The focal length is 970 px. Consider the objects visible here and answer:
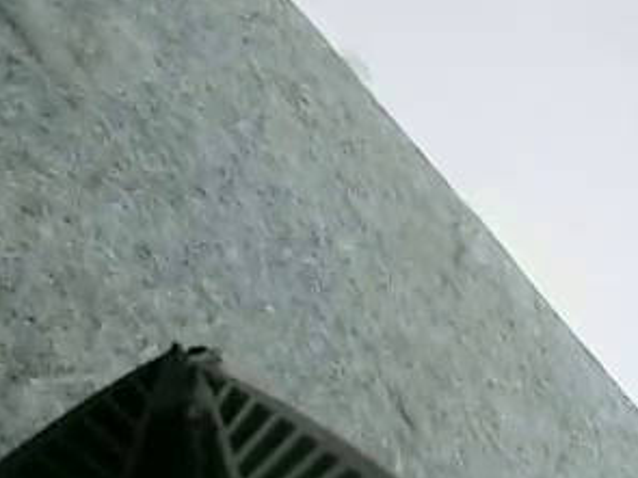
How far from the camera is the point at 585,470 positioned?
435 millimetres

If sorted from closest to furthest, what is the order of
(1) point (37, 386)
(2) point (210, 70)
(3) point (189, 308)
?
1. (1) point (37, 386)
2. (3) point (189, 308)
3. (2) point (210, 70)

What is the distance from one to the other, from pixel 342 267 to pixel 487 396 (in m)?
0.089

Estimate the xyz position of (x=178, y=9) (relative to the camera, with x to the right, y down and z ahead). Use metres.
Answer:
(-0.051, -0.083, 0.349)

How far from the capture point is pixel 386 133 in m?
0.438

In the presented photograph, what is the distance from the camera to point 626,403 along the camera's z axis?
511mm

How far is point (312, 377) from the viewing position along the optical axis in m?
0.308

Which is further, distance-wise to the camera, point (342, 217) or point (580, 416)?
point (580, 416)

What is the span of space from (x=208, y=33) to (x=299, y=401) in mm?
143

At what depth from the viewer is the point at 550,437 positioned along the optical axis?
0.423 m

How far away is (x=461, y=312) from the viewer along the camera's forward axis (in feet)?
1.349

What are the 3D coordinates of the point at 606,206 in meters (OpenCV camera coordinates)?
(0.132, -0.015, 0.464)

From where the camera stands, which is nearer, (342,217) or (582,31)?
(342,217)

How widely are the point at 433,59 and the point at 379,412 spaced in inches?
7.11

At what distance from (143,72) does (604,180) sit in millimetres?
238

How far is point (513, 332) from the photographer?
1.454ft

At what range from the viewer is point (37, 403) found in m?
0.218

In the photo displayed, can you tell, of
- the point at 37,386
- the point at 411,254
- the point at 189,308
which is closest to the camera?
the point at 37,386

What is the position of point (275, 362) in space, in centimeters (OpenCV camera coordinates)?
(-1.3, 3.8, 29.6)

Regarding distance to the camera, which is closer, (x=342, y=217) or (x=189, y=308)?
(x=189, y=308)

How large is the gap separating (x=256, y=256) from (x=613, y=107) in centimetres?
20.5

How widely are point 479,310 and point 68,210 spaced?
22.1 cm

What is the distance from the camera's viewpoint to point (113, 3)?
31.8 centimetres
